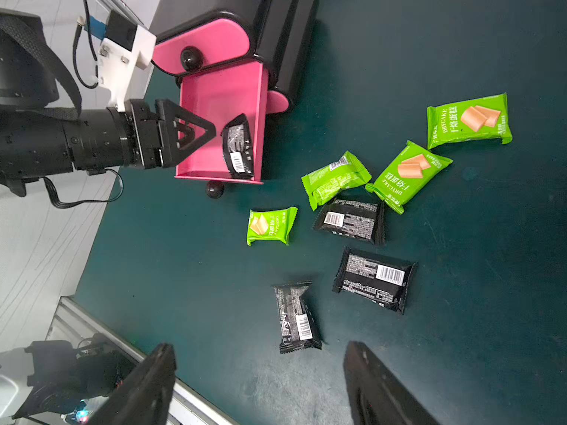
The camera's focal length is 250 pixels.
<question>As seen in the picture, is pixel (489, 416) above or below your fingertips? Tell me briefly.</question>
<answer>In the picture, pixel (489, 416) is below the fingertips.</answer>
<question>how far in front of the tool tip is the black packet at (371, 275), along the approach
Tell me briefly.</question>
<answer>Around 172 millimetres forward.</answer>
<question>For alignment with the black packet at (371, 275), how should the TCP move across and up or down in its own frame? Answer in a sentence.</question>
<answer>It's 136 millimetres to the right and 97 millimetres down in the gripper's frame.</answer>
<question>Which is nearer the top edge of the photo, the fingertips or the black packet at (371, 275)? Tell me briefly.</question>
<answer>The black packet at (371, 275) is closer to the top edge than the fingertips.</answer>
